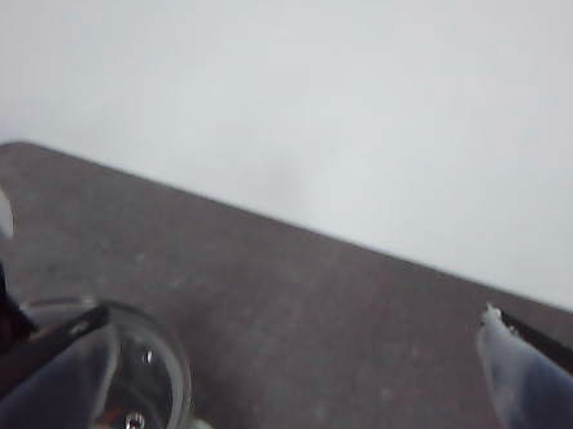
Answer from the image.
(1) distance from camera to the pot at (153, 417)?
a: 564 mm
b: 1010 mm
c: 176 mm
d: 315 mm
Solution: a
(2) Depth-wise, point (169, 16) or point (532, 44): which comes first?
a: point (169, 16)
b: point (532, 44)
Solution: b
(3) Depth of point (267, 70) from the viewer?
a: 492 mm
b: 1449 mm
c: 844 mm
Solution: c
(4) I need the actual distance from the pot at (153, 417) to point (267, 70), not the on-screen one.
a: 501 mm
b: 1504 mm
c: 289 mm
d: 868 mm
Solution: a
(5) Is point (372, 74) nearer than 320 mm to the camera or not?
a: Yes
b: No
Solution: b
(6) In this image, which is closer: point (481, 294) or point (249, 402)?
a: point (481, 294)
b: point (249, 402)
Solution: b
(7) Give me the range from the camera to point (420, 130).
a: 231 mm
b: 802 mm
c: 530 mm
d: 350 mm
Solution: b
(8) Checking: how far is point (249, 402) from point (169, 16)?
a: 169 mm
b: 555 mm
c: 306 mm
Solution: b
